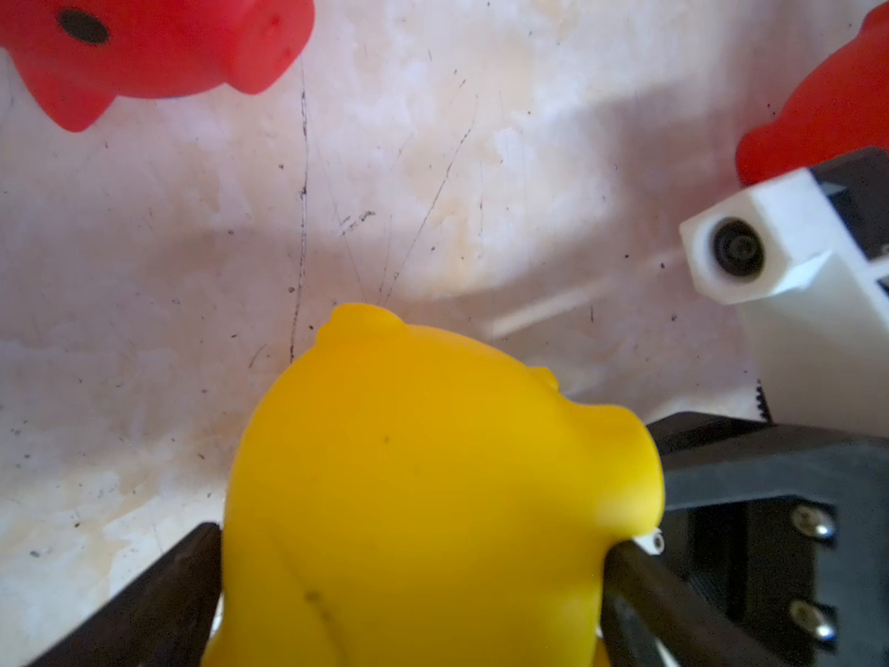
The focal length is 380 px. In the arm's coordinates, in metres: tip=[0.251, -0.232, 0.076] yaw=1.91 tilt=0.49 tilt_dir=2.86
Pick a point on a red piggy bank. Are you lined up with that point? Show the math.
Red piggy bank: at (91, 51)
Spot straight below the gripper: (354, 444)
Error right in the picture ≈ -0.062 m
Error up in the picture ≈ 0.106 m
Picture right, in the arm's axes = (cos(yaw), sin(yaw)) = (cos(1.91), sin(1.91)) = (-0.333, 0.943)
Picture up, in the arm's axes = (-sin(yaw), cos(yaw)) = (-0.943, -0.333)
Move = error right · picture right + error up · picture up = -0.062 · (-0.333, 0.943) + 0.106 · (-0.943, -0.333) = (-0.079, -0.094) m
New position = tip + move = (0.251, -0.232) + (-0.079, -0.094) = (0.172, -0.326) m
Length of the move = √((-0.079)² + (-0.094)²) = 0.123 m
Lined up (within 0.02 m)? 0.123 ≥ 0.02, so no
